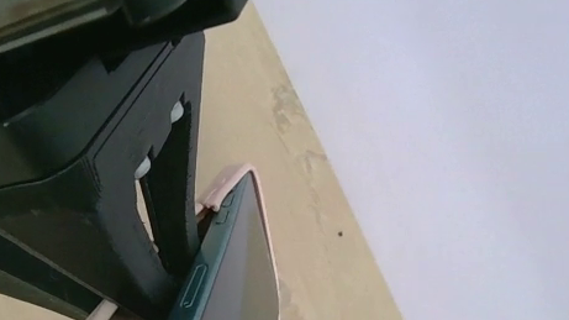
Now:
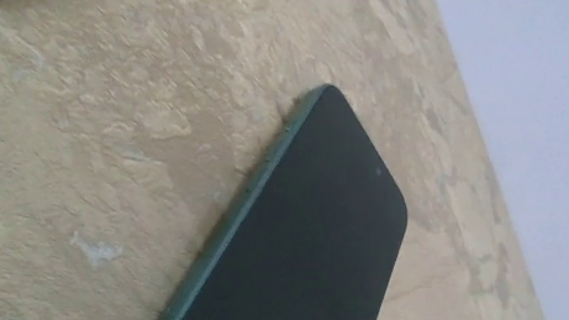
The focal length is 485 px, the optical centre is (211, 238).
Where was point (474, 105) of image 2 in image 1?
out of view
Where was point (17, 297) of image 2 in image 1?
out of view
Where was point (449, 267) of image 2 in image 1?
out of view
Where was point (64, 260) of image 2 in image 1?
out of view
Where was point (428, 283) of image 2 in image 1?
out of view
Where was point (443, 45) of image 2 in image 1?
out of view
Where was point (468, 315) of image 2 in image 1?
out of view
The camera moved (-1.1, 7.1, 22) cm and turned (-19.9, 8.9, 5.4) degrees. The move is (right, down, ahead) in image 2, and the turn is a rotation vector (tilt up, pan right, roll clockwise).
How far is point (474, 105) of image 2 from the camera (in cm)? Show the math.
In image 1: out of view, so can't triangulate
Estimated depth ≈ 32.8 cm
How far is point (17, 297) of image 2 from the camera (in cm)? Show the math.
In image 1: out of view, so can't triangulate
Estimated depth ≈ 9.5 cm
